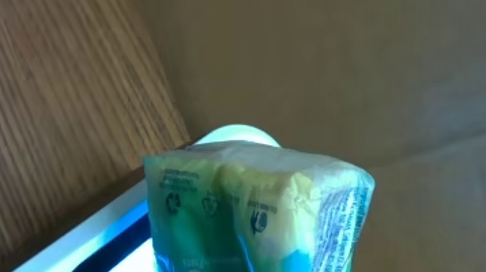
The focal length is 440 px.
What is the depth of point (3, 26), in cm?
17.8
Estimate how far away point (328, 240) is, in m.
0.099
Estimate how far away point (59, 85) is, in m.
0.190
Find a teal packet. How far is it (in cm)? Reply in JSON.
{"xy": [259, 207], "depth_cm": 8.4}
